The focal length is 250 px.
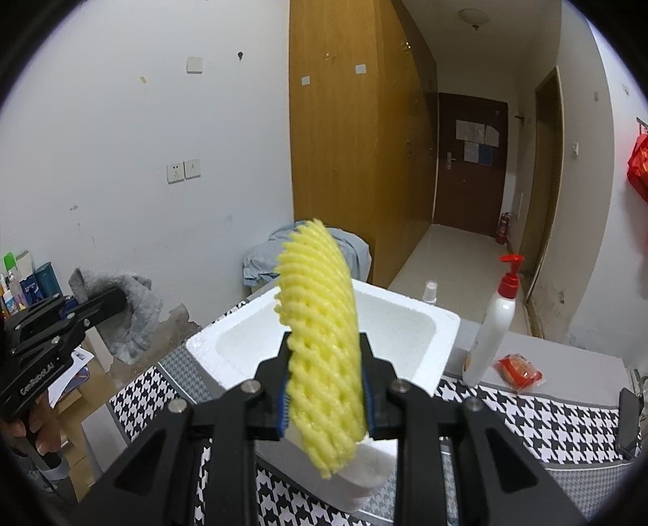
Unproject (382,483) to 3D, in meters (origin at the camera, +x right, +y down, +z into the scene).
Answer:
(0.030, 0.106, 0.090)

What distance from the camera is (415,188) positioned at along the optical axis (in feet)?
6.953

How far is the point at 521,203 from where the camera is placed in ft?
7.245

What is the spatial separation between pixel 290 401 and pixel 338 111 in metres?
1.460

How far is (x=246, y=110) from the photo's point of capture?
3.463ft

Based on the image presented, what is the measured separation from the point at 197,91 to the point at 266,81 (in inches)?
18.67

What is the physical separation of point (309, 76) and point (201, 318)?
1.533m

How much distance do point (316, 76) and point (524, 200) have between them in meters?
2.553

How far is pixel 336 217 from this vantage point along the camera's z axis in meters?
1.496

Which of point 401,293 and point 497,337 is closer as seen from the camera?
point 497,337

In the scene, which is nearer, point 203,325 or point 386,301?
point 386,301

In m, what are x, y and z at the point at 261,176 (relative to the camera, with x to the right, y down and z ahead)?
(-0.359, -0.566, 1.312)

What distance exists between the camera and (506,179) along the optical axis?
2605 millimetres

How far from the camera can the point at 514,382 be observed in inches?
10.66

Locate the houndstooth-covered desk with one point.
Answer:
(527, 417)

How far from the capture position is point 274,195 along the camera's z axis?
57.08 inches

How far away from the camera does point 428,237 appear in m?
2.993
